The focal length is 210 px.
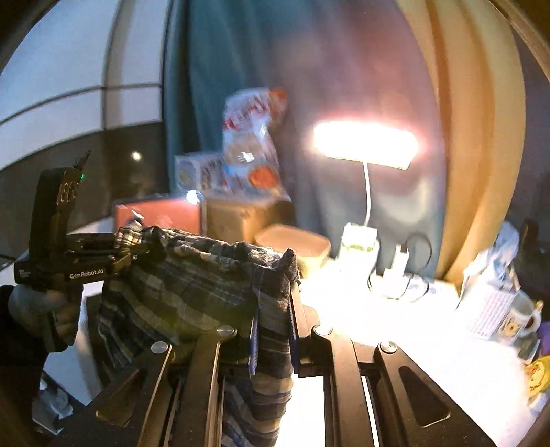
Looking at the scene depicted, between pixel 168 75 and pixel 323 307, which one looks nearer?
pixel 323 307

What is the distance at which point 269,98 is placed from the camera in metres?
0.456

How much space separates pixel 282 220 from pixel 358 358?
52.8cm

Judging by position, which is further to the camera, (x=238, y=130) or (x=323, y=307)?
(x=238, y=130)

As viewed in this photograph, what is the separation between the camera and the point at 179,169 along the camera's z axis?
531 mm

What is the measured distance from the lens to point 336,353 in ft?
0.200

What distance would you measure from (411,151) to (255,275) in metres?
0.285

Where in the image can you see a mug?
[523,316]

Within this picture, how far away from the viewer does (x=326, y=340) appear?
0.224ft

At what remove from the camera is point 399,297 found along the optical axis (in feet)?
1.121

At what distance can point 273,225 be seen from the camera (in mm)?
552

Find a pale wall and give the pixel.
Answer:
[69, 69]

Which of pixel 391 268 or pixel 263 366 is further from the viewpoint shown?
pixel 391 268

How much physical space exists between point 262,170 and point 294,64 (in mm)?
265

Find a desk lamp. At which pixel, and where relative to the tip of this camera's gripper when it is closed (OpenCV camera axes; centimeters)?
[366, 144], offset (13.9, -17.0, 14.7)

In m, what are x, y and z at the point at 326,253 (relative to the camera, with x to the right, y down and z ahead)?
(0.112, 0.043, 0.441)

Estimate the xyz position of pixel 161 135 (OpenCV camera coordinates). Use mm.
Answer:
(-334, -293, 521)

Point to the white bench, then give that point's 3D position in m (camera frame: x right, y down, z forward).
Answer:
(413, 330), at (0.235, 0.163, 0.272)

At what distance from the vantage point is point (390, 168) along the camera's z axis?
31.5 centimetres

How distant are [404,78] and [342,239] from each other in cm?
32.4

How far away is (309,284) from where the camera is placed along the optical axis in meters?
0.423
